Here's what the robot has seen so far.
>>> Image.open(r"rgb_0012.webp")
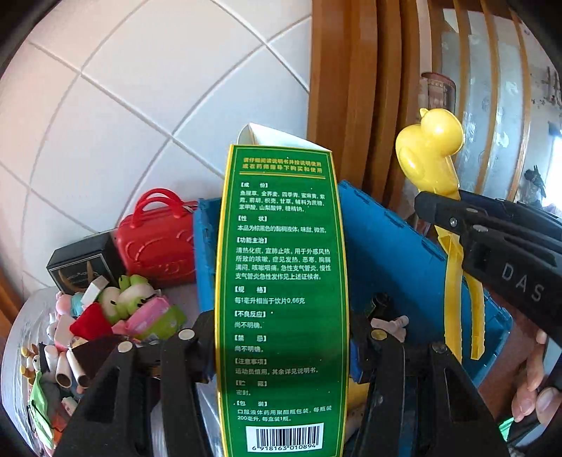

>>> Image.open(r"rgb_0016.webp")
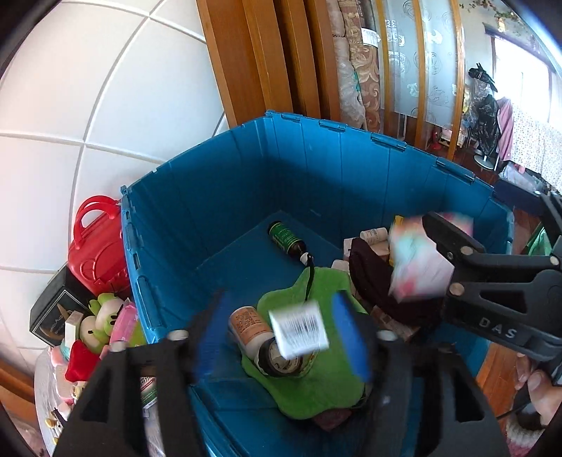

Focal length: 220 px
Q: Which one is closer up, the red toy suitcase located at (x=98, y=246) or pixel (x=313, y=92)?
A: red toy suitcase located at (x=98, y=246)
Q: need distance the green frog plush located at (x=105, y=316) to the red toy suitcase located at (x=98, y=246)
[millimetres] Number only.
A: 175
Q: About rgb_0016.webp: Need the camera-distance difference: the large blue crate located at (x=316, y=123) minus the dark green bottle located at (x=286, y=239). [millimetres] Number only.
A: -143
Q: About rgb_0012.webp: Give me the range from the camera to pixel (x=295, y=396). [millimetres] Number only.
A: 74
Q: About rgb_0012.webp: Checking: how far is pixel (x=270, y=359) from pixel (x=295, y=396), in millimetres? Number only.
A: 21
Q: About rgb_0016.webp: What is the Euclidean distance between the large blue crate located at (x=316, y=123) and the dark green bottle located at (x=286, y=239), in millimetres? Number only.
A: 277
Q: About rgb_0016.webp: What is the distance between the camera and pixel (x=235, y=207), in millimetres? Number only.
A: 554
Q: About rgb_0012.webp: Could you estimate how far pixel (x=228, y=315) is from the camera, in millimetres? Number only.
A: 83
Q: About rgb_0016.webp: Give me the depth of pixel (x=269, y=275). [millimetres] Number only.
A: 511
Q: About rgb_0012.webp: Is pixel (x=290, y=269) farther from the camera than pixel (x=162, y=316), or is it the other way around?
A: pixel (x=162, y=316)
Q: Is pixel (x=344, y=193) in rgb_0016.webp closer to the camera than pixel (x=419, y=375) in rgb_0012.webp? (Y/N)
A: N
